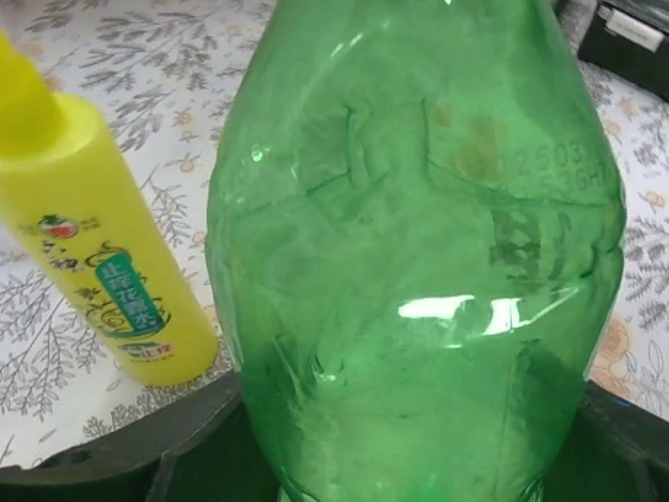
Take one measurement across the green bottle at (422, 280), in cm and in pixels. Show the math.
Physical size ~ 5.6 cm
Opposite edges: (213, 280), (618, 280)
Size in pixels = 618 - 213 = 405 px
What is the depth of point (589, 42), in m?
0.45
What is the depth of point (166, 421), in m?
0.09
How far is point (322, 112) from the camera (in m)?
0.07
